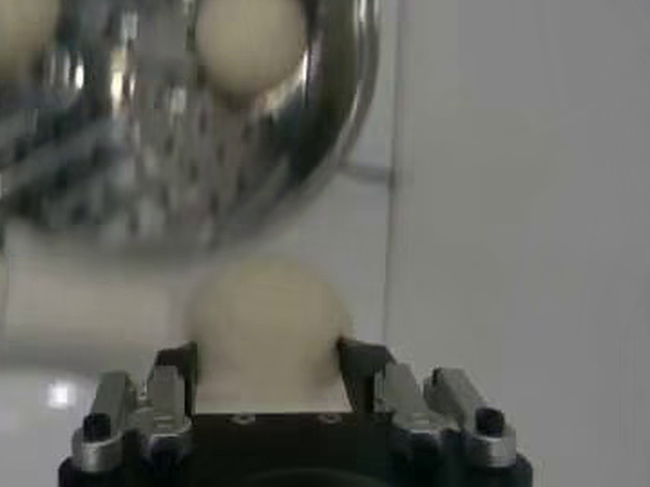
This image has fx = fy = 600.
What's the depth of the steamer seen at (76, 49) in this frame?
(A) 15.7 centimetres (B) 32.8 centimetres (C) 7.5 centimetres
B
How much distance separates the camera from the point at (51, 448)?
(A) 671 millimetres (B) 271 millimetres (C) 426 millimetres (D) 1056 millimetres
C
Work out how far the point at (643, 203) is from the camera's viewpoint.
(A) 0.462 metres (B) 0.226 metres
A
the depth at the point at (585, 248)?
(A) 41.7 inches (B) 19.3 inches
B
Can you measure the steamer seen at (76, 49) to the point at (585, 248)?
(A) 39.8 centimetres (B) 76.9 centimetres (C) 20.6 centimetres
A
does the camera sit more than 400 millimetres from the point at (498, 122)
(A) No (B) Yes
B
